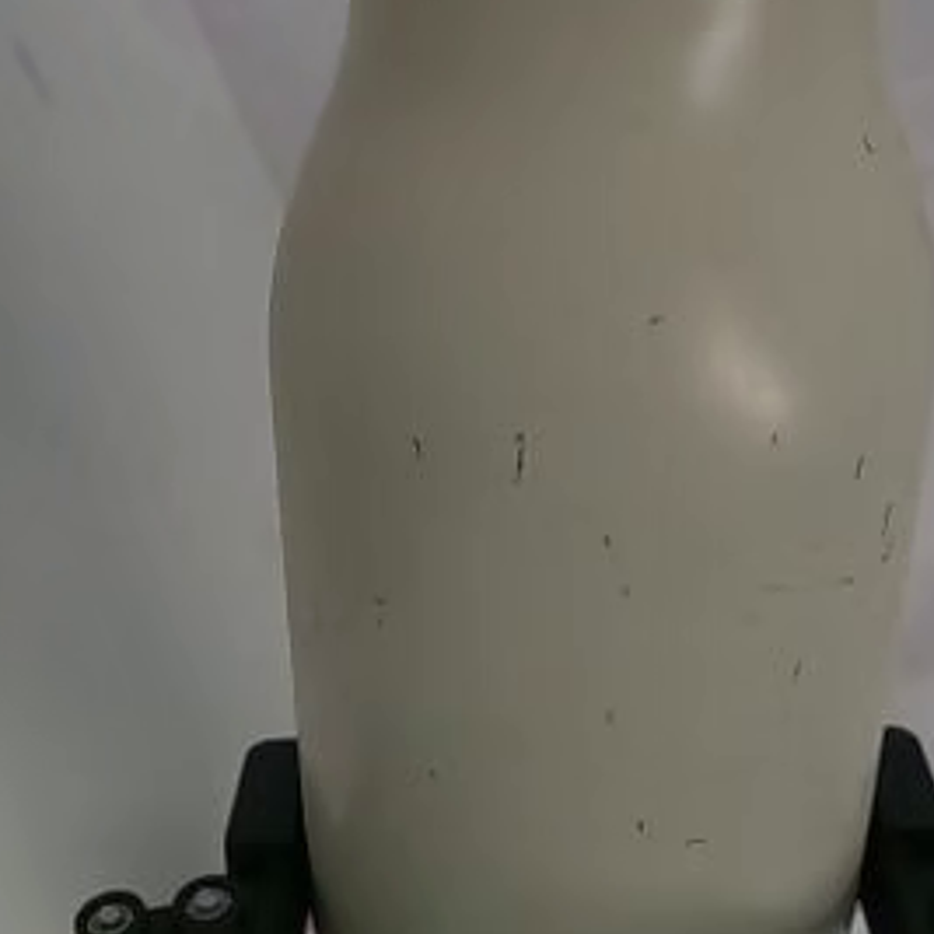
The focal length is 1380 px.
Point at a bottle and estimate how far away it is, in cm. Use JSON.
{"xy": [606, 309], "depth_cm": 10.9}
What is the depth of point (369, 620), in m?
0.128
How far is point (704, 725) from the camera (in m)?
0.127
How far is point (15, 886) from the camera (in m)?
0.216
